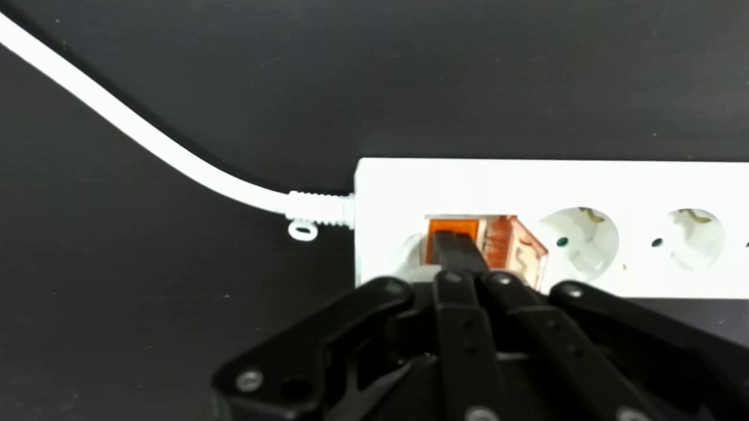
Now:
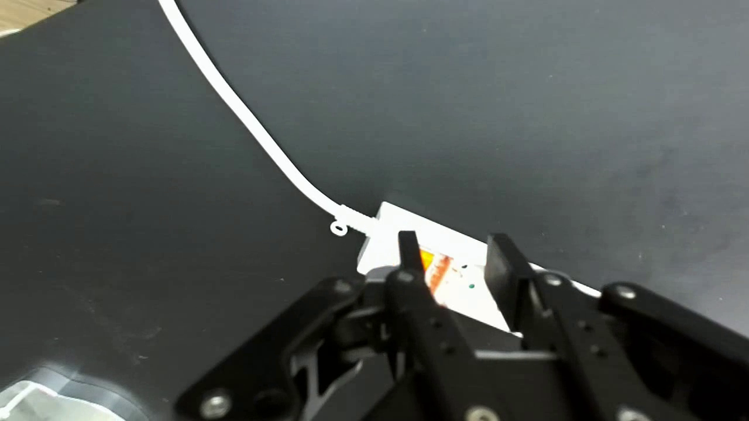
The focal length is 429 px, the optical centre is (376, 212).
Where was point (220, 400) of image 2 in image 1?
on the gripper
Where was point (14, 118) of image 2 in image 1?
out of view
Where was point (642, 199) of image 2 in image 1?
out of view
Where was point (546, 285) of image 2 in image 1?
on the gripper
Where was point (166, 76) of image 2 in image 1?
out of view
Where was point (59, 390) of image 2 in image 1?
out of view
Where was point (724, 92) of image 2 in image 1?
out of view
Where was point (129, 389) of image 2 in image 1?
out of view
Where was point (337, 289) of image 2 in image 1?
on the gripper
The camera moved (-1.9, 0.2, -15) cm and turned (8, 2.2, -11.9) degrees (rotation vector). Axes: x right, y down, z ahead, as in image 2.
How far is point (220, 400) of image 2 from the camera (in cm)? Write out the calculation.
In image 1: it moves with the camera, so can't triangulate
Depth ~ 8.0 cm
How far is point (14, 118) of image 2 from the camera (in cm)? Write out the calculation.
In image 1: out of view, so can't triangulate
Depth ~ 33.1 cm
